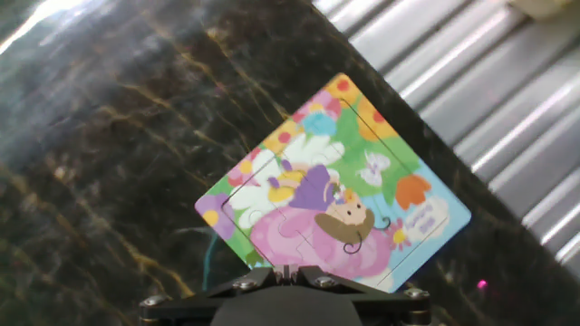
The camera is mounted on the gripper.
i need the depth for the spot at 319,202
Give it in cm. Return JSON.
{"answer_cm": 30}
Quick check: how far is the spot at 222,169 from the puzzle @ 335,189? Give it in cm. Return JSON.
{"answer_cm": 9}
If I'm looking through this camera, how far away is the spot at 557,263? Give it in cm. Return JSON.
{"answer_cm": 32}
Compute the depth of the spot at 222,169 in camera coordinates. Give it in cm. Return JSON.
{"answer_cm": 30}
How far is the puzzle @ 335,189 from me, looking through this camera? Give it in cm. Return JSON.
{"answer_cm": 30}
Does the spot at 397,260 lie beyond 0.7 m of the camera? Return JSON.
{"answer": false}
